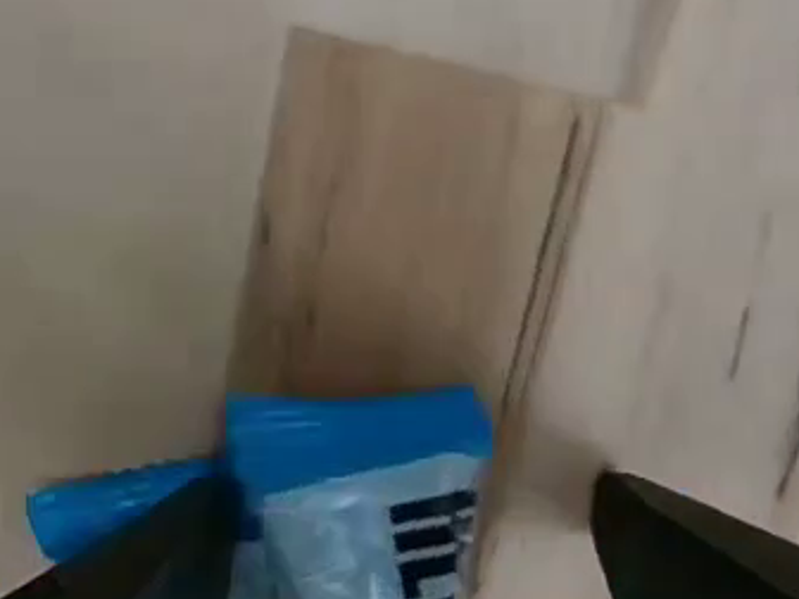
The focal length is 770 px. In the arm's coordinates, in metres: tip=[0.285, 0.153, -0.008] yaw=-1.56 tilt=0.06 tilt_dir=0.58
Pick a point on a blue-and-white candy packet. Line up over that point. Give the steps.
Blue-and-white candy packet: pixel (353, 459)
Going straight down, the gripper lands at: (429, 503)
Error right in the picture ≈ -0.010 m
Error up in the picture ≈ 0.013 m
Picture right, in the arm's axes = (cos(yaw), sin(yaw)) = (cos(-1.56), sin(-1.56)) = (0.011, -1.000)
Picture up, in the arm's axes = (-sin(yaw), cos(yaw)) = (1.000, 0.011)
Move = error right × picture right + error up × picture up = -0.010 × (0.011, -1.000) + 0.013 × (1.000, 0.011) = (0.013, 0.010) m
Goal = tip + move = (0.285, 0.153) + (0.013, 0.010) = (0.298, 0.163) m
Length of the move = √(0.013² + 0.010²) = 0.016 m
Lined up already (within 0.02 m)? 0.016 < 0.02, so yes
